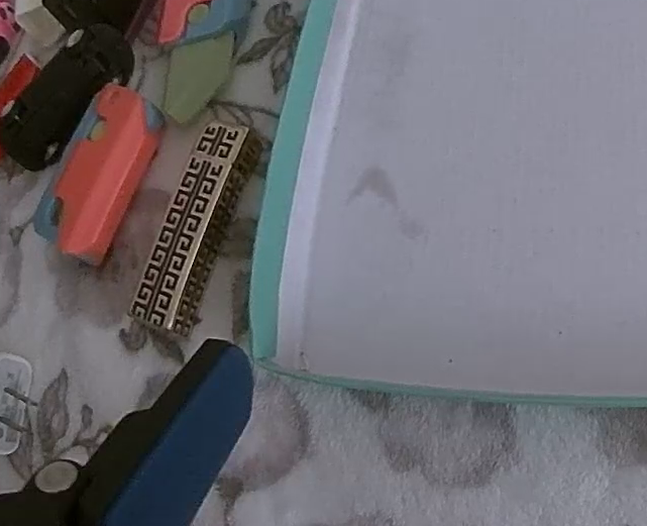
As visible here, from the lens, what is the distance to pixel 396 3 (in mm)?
236

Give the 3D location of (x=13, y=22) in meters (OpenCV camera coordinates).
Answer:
(-0.186, -0.122, 0.306)

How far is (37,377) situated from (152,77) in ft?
0.45

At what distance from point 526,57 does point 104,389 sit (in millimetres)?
206

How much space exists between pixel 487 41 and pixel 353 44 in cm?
5.3

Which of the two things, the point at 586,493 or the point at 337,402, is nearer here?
the point at 586,493

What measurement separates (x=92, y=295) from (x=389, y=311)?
12.3cm

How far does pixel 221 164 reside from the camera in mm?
224

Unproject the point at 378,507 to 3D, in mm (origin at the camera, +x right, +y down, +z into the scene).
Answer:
(13, 79, 191)

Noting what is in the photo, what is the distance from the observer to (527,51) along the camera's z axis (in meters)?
0.21

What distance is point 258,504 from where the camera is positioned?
0.20 metres

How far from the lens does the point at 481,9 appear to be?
22.4cm

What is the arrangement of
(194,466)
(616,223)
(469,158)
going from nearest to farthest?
(194,466)
(616,223)
(469,158)

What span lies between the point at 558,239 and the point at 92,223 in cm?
17.2

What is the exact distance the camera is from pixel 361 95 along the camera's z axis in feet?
0.75

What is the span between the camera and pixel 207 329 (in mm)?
225

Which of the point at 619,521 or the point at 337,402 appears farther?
the point at 337,402

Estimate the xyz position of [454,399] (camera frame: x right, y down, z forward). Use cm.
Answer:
(3.6, 4.0, 17.5)

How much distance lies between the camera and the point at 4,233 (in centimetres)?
26.9

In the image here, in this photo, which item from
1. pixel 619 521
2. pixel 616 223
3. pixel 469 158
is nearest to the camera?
pixel 619 521

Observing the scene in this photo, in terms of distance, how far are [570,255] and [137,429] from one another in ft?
0.49

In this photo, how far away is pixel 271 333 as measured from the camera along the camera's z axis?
0.20 meters

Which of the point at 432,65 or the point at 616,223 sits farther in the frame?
the point at 432,65
